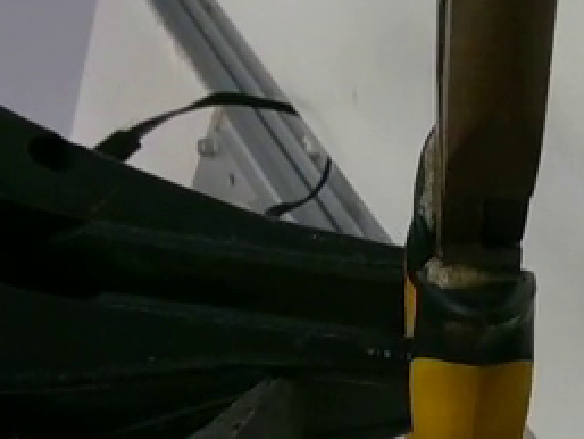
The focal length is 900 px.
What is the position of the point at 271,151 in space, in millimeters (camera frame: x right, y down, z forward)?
(-9, -35, 477)

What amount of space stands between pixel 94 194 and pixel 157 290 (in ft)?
0.065

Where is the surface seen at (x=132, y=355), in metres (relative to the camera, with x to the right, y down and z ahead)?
(-0.025, 0.022, 0.148)

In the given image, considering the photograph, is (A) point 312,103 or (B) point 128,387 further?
(A) point 312,103

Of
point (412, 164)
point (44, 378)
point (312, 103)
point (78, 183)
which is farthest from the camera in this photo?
point (312, 103)

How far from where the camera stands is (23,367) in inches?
5.71

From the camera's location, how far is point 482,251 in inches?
3.96

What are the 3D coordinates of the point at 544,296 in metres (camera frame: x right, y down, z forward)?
(0.090, 0.028, 0.311)

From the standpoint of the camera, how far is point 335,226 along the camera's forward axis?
0.431m

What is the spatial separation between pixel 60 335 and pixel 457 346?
0.073 meters

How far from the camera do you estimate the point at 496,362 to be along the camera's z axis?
10.0 cm

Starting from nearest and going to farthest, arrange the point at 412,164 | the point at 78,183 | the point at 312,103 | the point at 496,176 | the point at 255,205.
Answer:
the point at 496,176 < the point at 78,183 < the point at 412,164 < the point at 312,103 < the point at 255,205

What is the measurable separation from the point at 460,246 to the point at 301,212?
0.347m

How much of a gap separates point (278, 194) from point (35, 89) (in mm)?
302

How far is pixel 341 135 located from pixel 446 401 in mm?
324

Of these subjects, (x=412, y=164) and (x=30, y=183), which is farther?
(x=412, y=164)

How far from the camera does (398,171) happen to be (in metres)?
0.384

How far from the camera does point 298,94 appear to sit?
45.4 centimetres

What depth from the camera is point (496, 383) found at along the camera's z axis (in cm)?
10.1

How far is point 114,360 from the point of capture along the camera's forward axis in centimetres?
14.8

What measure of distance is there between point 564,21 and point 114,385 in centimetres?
21.3

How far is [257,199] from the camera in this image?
0.478 meters
